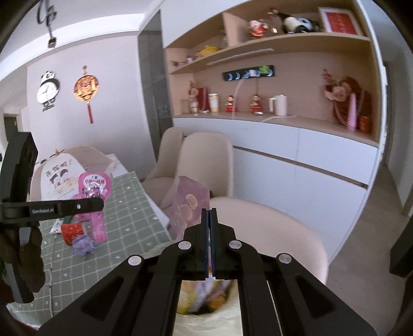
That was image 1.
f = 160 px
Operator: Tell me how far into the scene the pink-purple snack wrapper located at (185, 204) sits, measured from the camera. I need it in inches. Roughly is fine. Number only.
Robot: 6
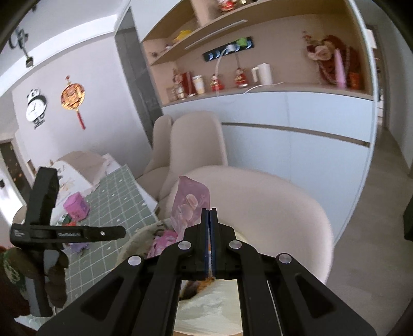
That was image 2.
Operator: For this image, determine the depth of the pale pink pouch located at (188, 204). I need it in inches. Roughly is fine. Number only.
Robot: 6
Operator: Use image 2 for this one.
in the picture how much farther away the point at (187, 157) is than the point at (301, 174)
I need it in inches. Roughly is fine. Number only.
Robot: 11
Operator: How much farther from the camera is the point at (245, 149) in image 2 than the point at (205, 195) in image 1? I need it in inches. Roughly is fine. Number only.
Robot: 33
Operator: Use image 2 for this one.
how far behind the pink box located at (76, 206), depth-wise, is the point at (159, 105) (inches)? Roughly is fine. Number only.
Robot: 43
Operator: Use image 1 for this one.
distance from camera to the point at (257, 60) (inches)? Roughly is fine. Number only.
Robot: 36
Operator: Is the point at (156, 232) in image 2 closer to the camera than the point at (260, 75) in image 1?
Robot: Yes
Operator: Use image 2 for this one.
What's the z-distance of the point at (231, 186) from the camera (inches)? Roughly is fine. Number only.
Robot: 11
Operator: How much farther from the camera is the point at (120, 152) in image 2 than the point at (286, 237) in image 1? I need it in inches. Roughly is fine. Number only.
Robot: 73
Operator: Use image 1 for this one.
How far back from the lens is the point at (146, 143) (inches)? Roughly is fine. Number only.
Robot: 91
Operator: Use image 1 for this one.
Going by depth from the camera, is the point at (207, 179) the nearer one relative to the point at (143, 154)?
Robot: Yes
